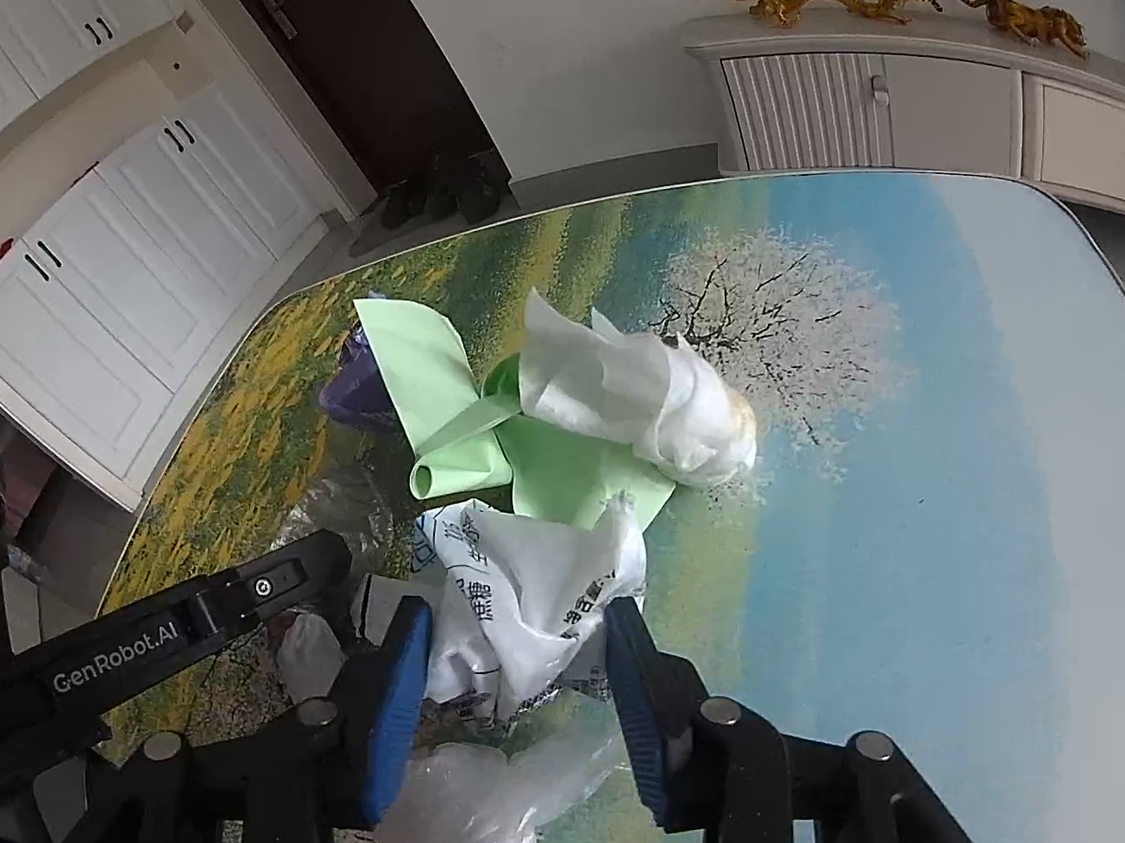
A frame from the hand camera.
- Relative to the green paper at x=417, y=346, which way is the white sideboard at x=839, y=90 in the photo: right or left?
- right
- In terms of the image's left and right, which way does the white tissue at x=600, y=381 go to reach the green paper at x=417, y=346?
- left
- For the white tissue at x=600, y=381 to reach the white sideboard at x=839, y=90, which depth direction relative to the camera is needed: farther or closer?
- farther
- To reach the white sideboard at x=839, y=90 in this image, which way should the white tissue at x=600, y=381 go vertically?
- up
- Does the white sideboard at x=839, y=90 need to move down or up in the image so that it reaches the green paper at x=417, y=346?
- down
- From where the camera sits, is the white sideboard at x=839, y=90 farther or closer than the green paper at x=417, y=346?
- farther
